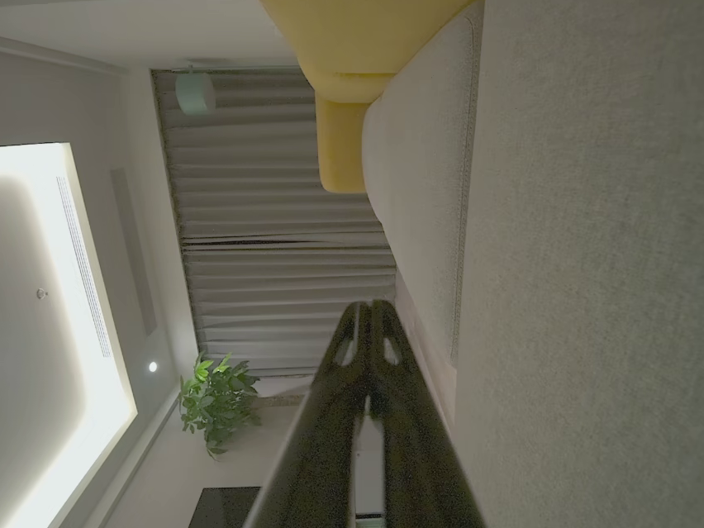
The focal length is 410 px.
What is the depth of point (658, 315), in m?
0.148
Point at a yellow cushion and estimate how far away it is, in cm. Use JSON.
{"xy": [341, 117], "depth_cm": 262.1}
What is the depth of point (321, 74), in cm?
153.7
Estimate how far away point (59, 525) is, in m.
2.318
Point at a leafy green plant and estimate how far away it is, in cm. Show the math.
Pixel: (216, 398)
Edge pixels: (213, 362), (226, 441)
Span in pixels = √((226 - 213)² + (441 - 362)²) = 80 px
Real span ≈ 69.1 cm
Distance = focal length × real span / span in pixels = 410 × 69.1 / 80 = 354.1 cm
